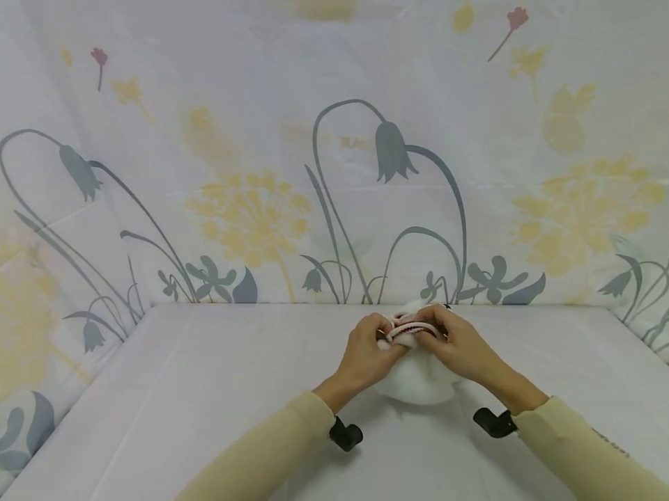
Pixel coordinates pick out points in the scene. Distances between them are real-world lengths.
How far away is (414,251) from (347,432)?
387 mm

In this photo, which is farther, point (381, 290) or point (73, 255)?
point (381, 290)

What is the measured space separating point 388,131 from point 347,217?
0.602 ft

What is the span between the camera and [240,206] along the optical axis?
2.177ft

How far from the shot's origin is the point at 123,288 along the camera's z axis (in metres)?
0.709

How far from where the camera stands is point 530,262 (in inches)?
26.75

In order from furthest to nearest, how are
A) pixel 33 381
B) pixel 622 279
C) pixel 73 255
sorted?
pixel 622 279
pixel 73 255
pixel 33 381

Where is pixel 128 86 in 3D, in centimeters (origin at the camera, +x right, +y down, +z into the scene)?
(-33.6, -29.7, 52.5)

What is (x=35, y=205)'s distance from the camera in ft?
1.634

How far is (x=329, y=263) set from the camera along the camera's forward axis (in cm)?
71.7

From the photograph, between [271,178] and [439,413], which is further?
[271,178]

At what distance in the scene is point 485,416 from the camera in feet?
1.537

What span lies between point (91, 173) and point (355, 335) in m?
0.577

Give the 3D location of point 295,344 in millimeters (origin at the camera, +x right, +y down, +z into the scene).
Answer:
(-80, 211, 680)

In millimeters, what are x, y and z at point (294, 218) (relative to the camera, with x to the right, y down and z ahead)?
(-80, -71, 660)

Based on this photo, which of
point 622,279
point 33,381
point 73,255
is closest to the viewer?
point 33,381

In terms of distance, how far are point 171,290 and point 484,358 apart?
689mm

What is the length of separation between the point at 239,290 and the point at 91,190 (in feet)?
1.244

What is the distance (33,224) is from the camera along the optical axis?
0.491 meters

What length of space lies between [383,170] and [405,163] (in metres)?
0.039

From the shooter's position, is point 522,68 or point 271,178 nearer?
point 522,68

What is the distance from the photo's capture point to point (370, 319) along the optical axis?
20.49 inches

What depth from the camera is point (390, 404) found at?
21.67 inches
